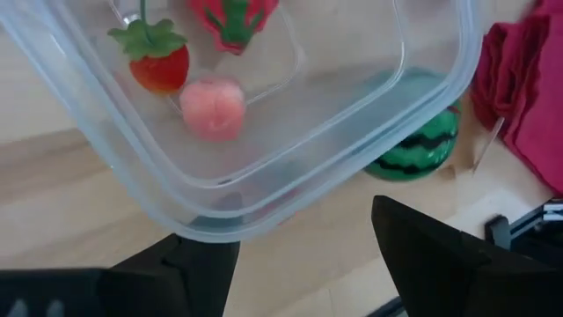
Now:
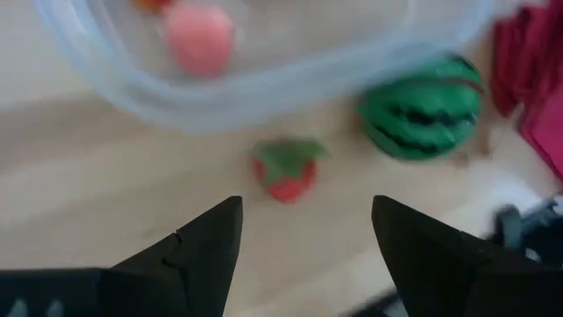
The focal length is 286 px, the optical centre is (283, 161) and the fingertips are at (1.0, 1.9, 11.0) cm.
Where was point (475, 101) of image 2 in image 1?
[453, 122]
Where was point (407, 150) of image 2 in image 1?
[391, 171]
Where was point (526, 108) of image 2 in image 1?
[507, 121]
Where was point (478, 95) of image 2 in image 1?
[455, 116]
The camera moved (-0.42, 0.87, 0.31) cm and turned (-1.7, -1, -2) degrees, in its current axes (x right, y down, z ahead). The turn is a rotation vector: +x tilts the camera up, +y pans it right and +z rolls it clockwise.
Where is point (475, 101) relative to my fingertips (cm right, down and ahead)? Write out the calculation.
Same point in image 1: (453, 122)
Lens distortion: small
Without the rotation = (453, 122) rotated by (1.7, 1, 2) degrees = (462, 119)
Parallax in y = 119 - 101 = 18 px
Pixels from centre = 119 - 161 = -42 px
Depth = (focal length × move down - pixels from centre × move ahead) / parallax = (286 × 0.87 - (-42) × 0.31) / 18 = (248.82 - (-13.02)) / 18 = 261.84 / 18 = 14.5 cm
Right of the camera = (x - centre x) × depth / focal length = (475 - 283) × 14.5 / 286 = 9.7 cm
Down from the camera = (y - centre y) × depth / focal length = (101 - 161) × 14.5 / 286 = -3.0 cm
From the fingertips = (right, down, depth) - fingertips = (9.7, -3.0, 14.5) - (1.0, 1.9, 11.0) = (8.7, -4.9, 3.5) cm
Between the fingers? no
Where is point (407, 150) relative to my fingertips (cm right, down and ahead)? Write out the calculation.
Same point in image 1: (391, 171)
Lens distortion: small
Without the rotation = (391, 171) rotated by (1.7, 1, 2) degrees = (396, 166)
Parallax in y = 166 - 150 = 16 px
Pixels from centre = 166 - 161 = 5 px
Depth = (focal length × move down - pixels from centre × move ahead) / parallax = (286 × 0.87 - 5 × 0.31) / 16 = (248.82 - 1.55) / 16 = 247.27 / 16 = 15.5 cm
Right of the camera = (x - centre x) × depth / focal length = (407 - 283) × 15.5 / 286 = 6.7 cm
Down from the camera = (y - centre y) × depth / focal length = (150 - 161) × 15.5 / 286 = -0.6 cm
From the fingertips = (right, down, depth) - fingertips = (6.7, -0.6, 15.5) - (1.0, 1.9, 11.0) = (5.7, -2.5, 4.5) cm
Between the fingers? no
